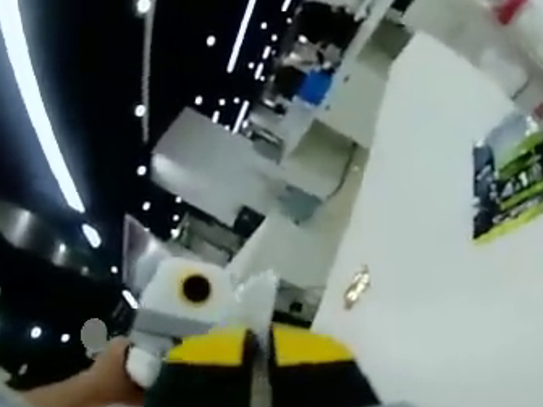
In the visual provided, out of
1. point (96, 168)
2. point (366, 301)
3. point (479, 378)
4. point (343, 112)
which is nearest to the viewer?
point (479, 378)

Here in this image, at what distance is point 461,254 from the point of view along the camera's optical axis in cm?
32.5

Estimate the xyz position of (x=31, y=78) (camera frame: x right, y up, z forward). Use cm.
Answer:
(-151.7, 76.3, 164.2)

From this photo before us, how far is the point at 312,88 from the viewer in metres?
3.059

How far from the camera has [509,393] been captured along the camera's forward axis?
0.574 feet

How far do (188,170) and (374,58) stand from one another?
10.041 feet

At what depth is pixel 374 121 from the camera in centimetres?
282.9

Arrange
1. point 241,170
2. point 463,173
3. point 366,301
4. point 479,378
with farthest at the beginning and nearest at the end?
point 241,170, point 366,301, point 463,173, point 479,378

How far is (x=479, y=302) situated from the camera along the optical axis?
0.265 m

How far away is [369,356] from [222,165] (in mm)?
4564

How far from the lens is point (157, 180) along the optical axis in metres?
5.229

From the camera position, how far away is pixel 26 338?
348.1 cm

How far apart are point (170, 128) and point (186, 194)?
41.56 inches

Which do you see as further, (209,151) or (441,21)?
(209,151)

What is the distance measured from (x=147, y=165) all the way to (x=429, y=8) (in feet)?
17.359

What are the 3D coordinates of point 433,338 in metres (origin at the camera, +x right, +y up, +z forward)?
(0.165, -0.140, 0.298)

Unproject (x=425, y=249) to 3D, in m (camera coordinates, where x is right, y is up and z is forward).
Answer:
(0.197, -0.061, 0.400)

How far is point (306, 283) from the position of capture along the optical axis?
6.930ft

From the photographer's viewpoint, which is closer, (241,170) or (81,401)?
(81,401)

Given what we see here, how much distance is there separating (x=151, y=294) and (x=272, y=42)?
20.308 ft

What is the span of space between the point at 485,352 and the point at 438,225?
200mm

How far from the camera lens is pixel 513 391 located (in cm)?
17.3

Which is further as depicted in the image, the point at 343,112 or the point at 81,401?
the point at 343,112
